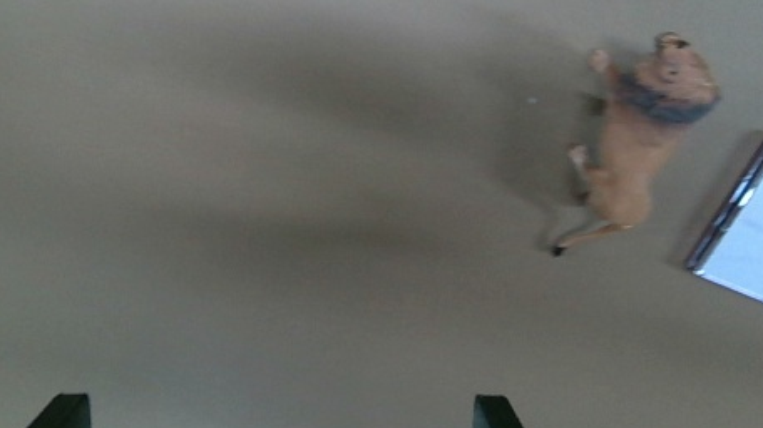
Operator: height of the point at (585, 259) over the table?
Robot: 0.0 centimetres
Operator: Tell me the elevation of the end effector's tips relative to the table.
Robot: 19.0 centimetres
